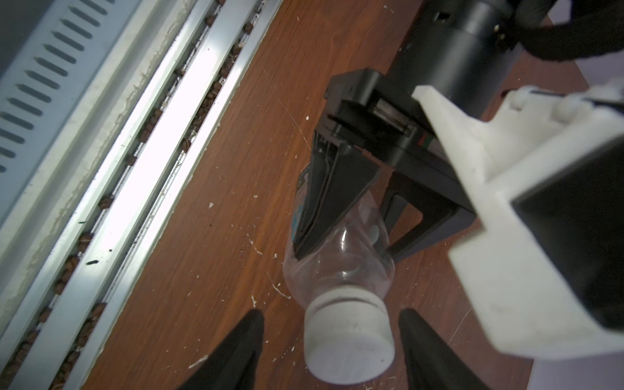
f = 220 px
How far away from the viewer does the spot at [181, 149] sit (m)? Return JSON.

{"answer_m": 0.204}

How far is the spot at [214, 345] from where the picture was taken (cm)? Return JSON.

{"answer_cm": 21.7}

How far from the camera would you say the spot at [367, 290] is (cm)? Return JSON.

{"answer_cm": 10.4}

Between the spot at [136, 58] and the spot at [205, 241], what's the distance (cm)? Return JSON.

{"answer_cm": 16.0}

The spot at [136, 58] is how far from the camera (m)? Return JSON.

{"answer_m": 0.187}

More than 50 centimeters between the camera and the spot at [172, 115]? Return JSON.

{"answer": false}

